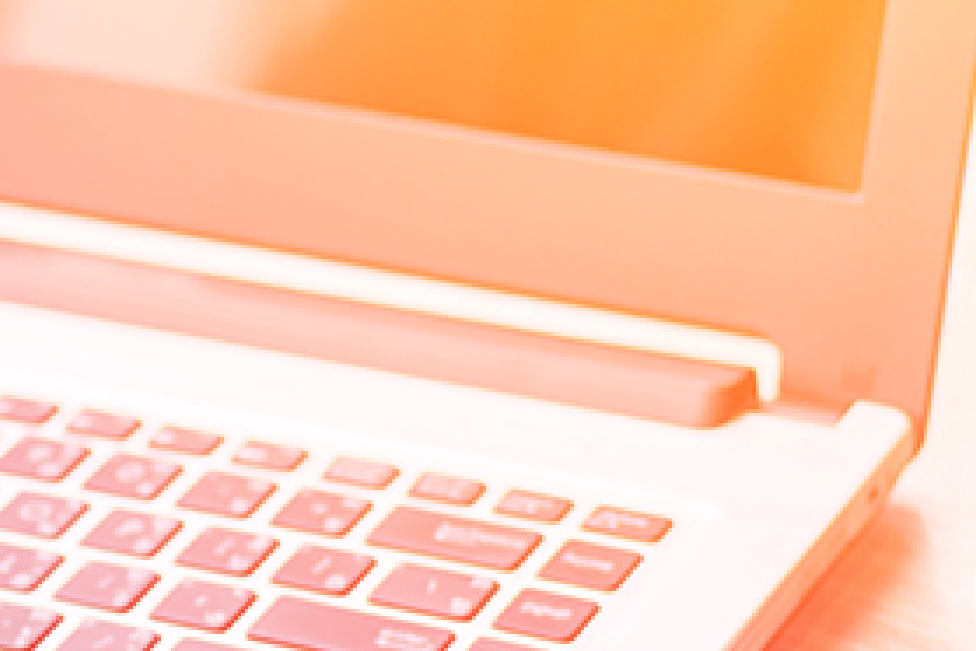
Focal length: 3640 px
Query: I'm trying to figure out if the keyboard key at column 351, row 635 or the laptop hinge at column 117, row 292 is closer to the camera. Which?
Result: keyboard key
